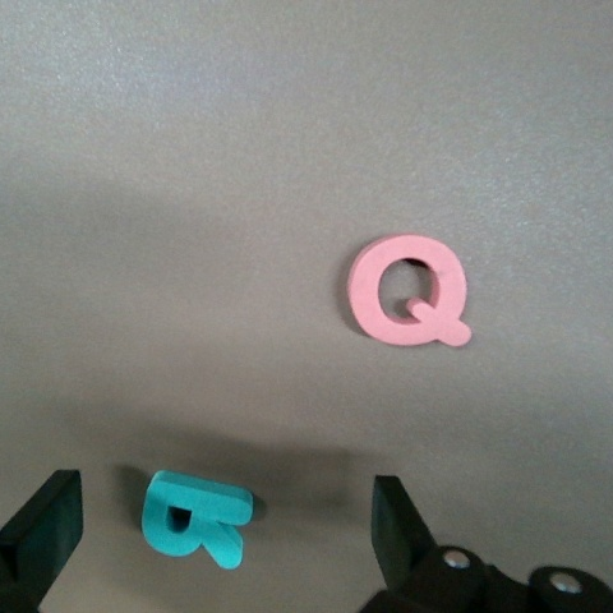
(1) From the wrist camera's view, on which side of the gripper, right or left, could another object sit while sharing the pink letter at (x=436, y=318)'s side?
1. right
2. left
Solution: 1
(2) If the teal letter at (x=192, y=511) should be pushed away from the pink letter at (x=436, y=318), do the fingers go on its right or left side in the camera image?
1. right
2. left
Solution: 1
(3) If this photo were printed and then turned round through a half circle, which side would the teal letter at (x=192, y=511) be on, left or right?
1. left
2. right
Solution: 2
